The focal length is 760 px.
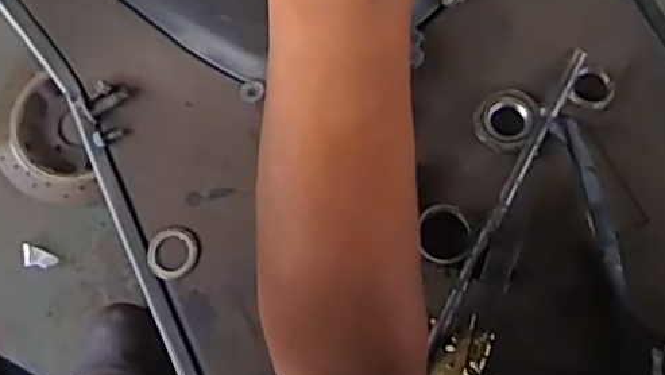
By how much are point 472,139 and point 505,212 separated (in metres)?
0.068

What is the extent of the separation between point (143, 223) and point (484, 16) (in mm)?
287

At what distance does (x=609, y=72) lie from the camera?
1.711 feet

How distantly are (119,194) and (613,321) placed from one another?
0.347 m

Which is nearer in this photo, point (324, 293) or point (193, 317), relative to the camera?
point (324, 293)

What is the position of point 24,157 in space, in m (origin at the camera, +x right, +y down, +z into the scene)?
(-0.394, -0.039, 0.989)

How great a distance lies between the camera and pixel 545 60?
1.725ft

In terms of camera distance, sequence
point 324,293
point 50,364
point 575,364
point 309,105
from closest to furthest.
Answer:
1. point 309,105
2. point 324,293
3. point 575,364
4. point 50,364

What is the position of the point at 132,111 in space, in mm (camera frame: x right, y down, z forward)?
(-148, -57, 570)

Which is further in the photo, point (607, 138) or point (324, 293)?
point (607, 138)

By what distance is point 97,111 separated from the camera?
56.6cm

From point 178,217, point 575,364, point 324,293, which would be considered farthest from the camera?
point 178,217

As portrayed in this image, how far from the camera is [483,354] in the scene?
0.448 m

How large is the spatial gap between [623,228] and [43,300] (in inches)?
29.04

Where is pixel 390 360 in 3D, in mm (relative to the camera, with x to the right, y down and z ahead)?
(27, 81, 354)

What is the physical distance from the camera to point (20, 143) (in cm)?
99.5

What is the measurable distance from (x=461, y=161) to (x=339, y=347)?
214 millimetres

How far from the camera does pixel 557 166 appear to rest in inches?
19.74

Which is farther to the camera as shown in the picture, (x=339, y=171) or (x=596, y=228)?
(x=596, y=228)

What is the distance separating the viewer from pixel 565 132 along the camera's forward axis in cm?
50.4

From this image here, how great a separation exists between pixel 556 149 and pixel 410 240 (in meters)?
0.207

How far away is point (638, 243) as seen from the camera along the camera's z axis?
49.0 cm

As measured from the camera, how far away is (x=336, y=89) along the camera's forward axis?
24.1 centimetres
